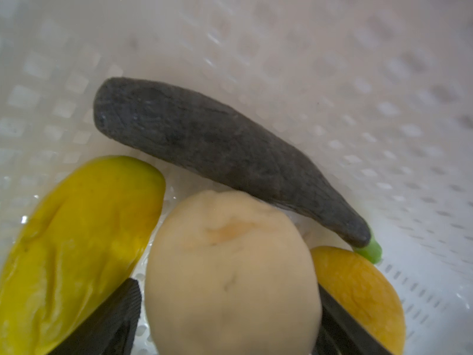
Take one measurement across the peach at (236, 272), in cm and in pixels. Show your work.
True span ≈ 6.0 cm
Endpoints: (145, 272), (314, 272)
Span in the image = 314 - 145 = 169 px
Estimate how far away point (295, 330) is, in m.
0.06
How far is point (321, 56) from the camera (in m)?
0.06
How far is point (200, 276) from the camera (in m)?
0.06
